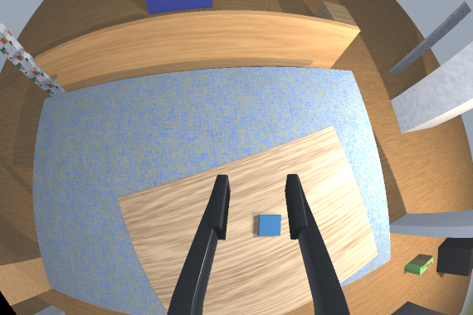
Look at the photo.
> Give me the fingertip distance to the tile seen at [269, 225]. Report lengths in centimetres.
Looks like 30.7 centimetres.
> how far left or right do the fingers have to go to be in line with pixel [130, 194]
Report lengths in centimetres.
That's 29.3 centimetres left.
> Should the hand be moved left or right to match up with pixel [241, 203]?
From what I can see, left.
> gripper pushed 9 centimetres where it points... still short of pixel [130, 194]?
yes
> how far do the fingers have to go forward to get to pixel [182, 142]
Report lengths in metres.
About 0.242 metres, forward only.
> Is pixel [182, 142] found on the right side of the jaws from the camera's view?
no
